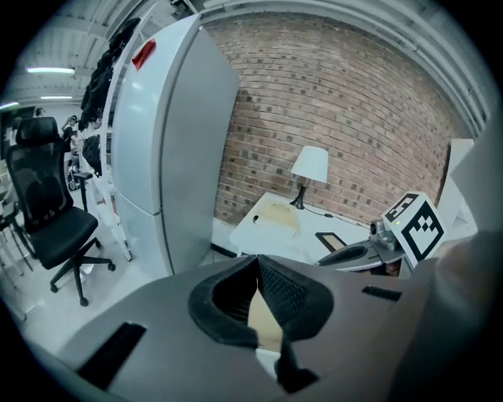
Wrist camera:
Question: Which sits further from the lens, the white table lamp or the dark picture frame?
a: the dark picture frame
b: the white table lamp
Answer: b

